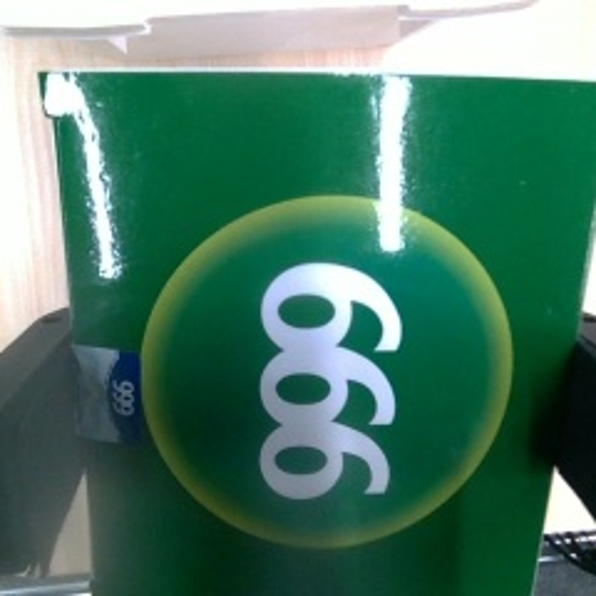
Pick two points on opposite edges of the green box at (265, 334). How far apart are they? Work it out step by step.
Physical size ≈ 7.4 cm
Opposite edges: (73, 334), (577, 334)
Apparent size = 577 - 73 = 504 px
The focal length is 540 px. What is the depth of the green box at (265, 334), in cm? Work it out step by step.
Distance from the camera = focal length · physical size / apparent size = 540 · 7.4 / 504 = 7.9 cm
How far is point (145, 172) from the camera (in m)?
0.072
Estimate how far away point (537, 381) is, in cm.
8.0
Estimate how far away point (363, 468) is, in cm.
8.1
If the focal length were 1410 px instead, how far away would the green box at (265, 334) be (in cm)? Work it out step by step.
Distance from the camera = focal length · physical size / apparent size = 1410 · 7.4 / 504 = 20.7 cm
